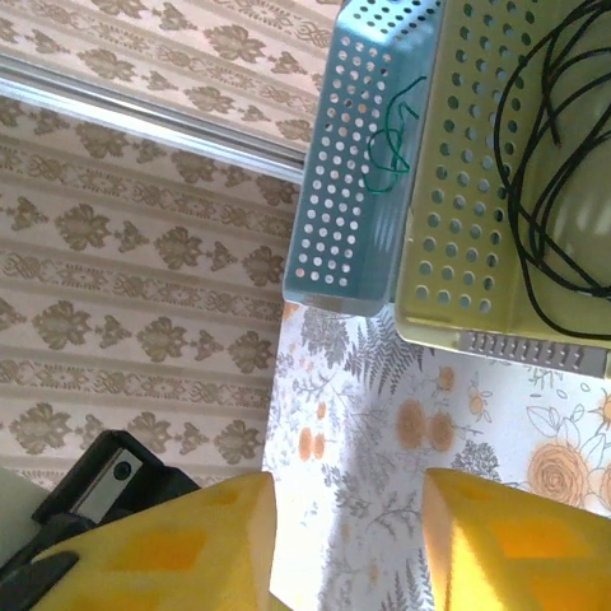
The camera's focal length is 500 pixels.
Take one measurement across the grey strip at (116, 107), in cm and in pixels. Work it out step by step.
Actual size ≈ 4.9 cm
Edge pixels: (111, 126), (121, 93)
Apparent size = √((121 − 111)² + (126 − 93)²) = 34 px
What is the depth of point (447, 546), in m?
0.08
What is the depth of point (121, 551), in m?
0.07
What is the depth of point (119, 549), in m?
0.07
